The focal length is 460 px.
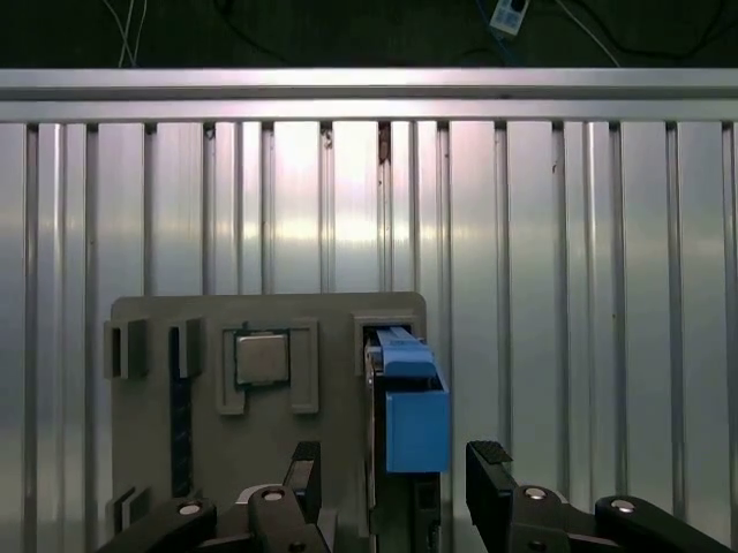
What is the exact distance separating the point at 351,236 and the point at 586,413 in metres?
0.200

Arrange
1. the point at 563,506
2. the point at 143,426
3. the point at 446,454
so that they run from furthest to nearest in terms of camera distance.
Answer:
1. the point at 143,426
2. the point at 446,454
3. the point at 563,506

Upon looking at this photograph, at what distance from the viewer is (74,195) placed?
30.8cm

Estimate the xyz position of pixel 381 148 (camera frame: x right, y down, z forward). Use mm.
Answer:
(10, -92, 316)

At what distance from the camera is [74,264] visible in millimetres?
307

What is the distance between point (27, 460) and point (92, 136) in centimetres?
22.4

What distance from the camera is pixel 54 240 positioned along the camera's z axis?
1.008 feet

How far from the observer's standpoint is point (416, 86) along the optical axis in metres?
0.312

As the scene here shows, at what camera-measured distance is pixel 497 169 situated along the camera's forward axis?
31.6 cm

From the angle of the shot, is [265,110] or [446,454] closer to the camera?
[446,454]

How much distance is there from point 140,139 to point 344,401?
224 millimetres

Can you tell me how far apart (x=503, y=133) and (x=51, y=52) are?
1.324 metres

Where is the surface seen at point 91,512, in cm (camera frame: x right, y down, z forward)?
(-18.4, 15.5, 30.4)

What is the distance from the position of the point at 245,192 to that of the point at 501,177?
17.6 cm

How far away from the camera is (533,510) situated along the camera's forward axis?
10.3 cm

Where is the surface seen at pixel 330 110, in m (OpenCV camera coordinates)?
(-0.025, -0.118, 0.312)

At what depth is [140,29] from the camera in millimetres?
1152

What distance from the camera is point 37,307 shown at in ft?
1.008

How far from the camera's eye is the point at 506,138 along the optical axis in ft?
1.031

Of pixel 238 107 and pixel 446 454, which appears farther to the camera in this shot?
pixel 238 107

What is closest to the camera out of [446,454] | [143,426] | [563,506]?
[563,506]

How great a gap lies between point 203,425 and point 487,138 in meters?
0.270
